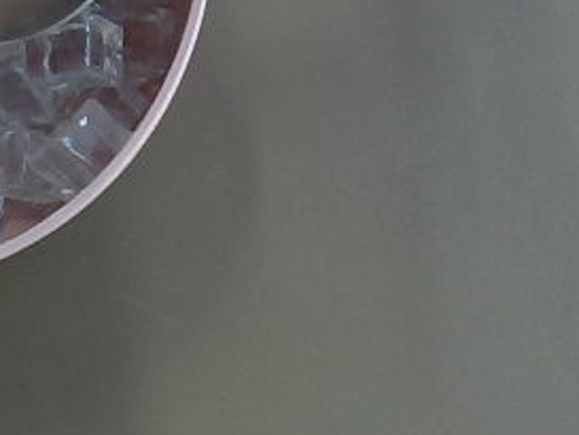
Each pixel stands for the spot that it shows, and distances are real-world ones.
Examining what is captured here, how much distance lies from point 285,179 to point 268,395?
81 mm

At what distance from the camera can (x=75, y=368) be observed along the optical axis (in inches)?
14.21

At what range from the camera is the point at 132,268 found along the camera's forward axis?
36.5 cm

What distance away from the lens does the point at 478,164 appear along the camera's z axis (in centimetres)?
36.9

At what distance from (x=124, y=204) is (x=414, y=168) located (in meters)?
0.109

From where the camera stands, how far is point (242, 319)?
14.30 inches

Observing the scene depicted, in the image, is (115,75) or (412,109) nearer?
(115,75)

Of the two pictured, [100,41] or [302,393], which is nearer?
[100,41]

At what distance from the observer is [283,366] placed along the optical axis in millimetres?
362

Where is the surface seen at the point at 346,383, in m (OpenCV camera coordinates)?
(0.021, 0.061, 0.362)

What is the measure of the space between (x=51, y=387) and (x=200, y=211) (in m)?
0.087

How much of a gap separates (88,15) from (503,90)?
15.7 centimetres

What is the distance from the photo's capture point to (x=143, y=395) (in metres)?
0.360

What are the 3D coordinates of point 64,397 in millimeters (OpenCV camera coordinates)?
(-84, 68, 360)

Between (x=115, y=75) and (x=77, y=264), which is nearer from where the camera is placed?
(x=115, y=75)

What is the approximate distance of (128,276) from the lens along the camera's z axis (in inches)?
14.34

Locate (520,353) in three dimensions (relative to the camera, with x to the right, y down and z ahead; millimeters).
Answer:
(84, 50, 363)

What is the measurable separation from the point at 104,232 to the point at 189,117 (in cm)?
5.4

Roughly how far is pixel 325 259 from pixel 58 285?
0.101 metres

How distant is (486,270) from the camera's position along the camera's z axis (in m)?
0.366

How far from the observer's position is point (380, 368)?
36.2 centimetres
